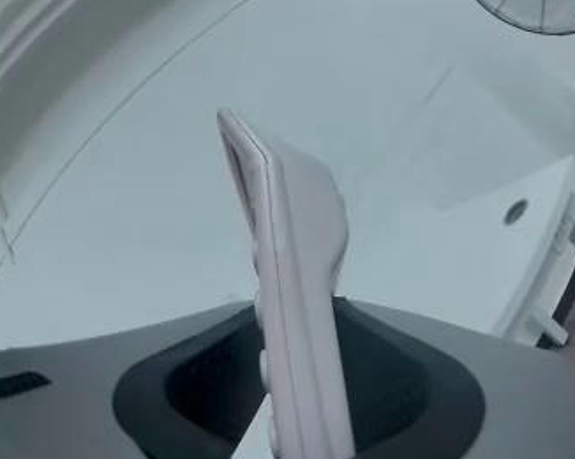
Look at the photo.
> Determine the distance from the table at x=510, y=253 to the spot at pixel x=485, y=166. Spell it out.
Sixty-nine centimetres
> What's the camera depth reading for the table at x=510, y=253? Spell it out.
Thirty-eight centimetres
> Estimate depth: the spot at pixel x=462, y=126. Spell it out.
Eighty-nine centimetres
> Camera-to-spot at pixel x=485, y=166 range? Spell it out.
Eighty-seven centimetres
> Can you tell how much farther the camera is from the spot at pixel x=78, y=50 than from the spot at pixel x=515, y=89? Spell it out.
Thirty-two centimetres
